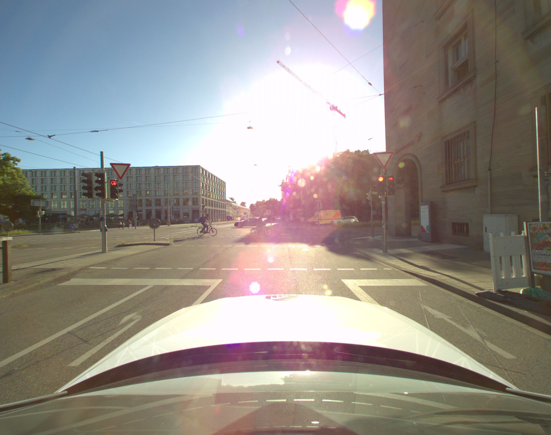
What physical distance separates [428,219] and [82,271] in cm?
1363

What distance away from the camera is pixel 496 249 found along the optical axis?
12.0ft

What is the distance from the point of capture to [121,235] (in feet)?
65.8

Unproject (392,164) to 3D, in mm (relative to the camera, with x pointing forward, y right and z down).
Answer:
(13669, 7537, -3397)

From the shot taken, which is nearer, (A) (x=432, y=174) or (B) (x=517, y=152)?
(B) (x=517, y=152)

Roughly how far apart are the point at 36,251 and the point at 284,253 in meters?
12.9

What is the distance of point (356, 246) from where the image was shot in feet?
34.8

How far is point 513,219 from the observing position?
21.4ft

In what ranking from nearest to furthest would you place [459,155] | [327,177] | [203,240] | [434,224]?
[459,155] → [434,224] → [203,240] → [327,177]

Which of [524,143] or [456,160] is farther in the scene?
[456,160]

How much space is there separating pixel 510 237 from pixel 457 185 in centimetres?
607

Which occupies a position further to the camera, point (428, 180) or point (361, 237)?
point (361, 237)

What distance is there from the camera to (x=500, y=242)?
368 cm

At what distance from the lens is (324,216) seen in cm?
3729

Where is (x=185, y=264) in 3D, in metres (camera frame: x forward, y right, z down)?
(6.99, -3.17, 1.60)

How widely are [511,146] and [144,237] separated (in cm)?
2236

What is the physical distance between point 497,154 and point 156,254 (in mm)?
13343

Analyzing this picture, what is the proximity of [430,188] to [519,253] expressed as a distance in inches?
298

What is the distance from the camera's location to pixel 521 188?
20.9 feet

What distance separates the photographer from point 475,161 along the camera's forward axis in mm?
7848

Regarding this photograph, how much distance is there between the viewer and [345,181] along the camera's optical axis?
42697mm

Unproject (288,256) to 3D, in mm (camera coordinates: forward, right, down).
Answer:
(8362, 361, 1597)

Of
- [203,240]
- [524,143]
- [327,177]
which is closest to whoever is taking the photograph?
[524,143]
